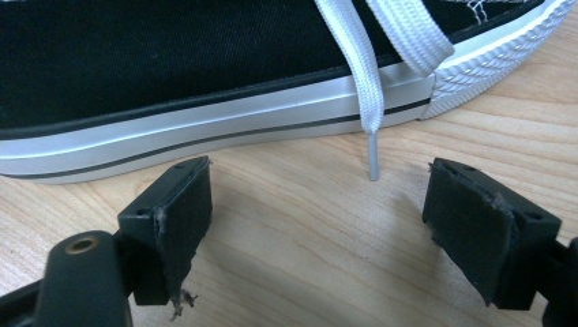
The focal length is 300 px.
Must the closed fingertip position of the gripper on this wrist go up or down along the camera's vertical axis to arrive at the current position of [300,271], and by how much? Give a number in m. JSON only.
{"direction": "down", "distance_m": 0.027}

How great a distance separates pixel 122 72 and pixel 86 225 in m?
0.06

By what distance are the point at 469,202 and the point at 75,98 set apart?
0.11 metres

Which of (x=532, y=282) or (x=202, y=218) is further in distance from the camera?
(x=202, y=218)

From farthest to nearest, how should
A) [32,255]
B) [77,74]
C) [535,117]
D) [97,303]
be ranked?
[535,117] → [32,255] → [77,74] → [97,303]

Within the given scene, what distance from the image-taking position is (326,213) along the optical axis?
0.346 ft

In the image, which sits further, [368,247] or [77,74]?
[368,247]

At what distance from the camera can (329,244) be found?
10.0 cm

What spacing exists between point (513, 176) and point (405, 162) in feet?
0.13

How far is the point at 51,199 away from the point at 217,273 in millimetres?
68

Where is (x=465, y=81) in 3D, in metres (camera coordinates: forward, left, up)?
(0.107, -0.065, 0.030)

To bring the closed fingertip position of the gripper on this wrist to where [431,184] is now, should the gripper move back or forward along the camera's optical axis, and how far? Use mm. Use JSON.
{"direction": "back", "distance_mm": 27}

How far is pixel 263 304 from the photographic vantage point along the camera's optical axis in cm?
9.2

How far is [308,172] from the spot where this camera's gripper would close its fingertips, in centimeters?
0.5

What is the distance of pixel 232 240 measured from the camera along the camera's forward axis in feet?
0.33

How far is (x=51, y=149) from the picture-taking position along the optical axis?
88 millimetres

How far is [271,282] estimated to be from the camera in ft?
0.31

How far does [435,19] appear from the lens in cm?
9.6

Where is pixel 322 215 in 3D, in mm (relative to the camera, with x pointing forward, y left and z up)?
(105, -12, -18)

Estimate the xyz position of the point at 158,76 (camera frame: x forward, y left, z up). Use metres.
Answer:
(0.083, 0.037, 0.025)

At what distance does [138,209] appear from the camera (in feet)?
0.20

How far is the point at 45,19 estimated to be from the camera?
0.07m

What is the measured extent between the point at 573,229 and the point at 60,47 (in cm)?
16.6

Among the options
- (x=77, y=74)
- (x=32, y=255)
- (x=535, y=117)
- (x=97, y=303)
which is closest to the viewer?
(x=97, y=303)

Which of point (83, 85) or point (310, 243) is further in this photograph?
point (310, 243)

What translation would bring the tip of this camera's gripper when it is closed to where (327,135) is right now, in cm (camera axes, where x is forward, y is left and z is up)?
(0.8, -0.7, 2.0)

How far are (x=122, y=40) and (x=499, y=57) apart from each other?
123 millimetres
